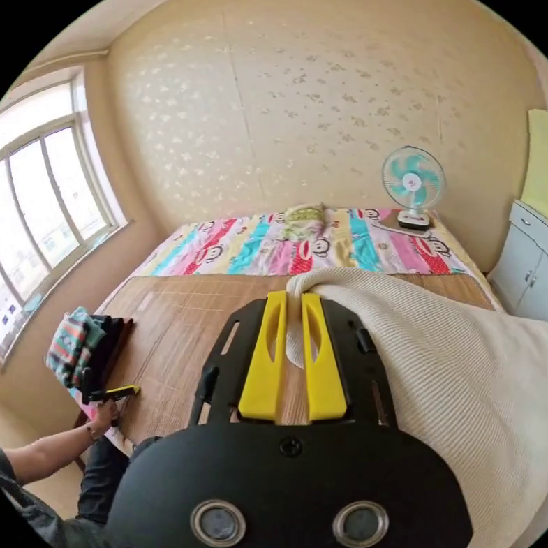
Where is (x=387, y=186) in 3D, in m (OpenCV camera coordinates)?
(0.689, -0.567, 1.044)

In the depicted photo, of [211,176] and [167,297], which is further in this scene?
[211,176]

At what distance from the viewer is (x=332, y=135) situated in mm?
1150

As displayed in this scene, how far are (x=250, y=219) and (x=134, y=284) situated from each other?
1.045 m

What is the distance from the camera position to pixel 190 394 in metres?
0.525

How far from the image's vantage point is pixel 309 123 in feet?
3.754

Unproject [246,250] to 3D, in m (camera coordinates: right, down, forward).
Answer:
(-0.171, -0.149, 1.220)

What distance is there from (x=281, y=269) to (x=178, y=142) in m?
1.536

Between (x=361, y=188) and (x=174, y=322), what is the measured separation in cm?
147.9

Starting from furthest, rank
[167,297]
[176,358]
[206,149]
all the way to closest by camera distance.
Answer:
[206,149], [167,297], [176,358]

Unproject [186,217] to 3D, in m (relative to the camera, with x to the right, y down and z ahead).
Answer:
(-0.918, -0.603, 1.937)

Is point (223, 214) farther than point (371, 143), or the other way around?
point (223, 214)

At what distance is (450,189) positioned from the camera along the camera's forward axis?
1.021m

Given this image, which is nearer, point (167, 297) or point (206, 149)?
point (167, 297)

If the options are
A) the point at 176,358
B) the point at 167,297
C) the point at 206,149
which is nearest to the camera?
the point at 176,358

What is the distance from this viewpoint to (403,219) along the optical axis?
1.079m

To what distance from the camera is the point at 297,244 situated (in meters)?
1.160

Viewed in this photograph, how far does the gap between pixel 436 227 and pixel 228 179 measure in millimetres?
1621

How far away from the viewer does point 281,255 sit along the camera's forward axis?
3.616ft

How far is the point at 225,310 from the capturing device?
81.1 cm

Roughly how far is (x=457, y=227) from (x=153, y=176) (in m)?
2.859

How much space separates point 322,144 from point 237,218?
3.133 ft

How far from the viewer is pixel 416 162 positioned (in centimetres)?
82.6
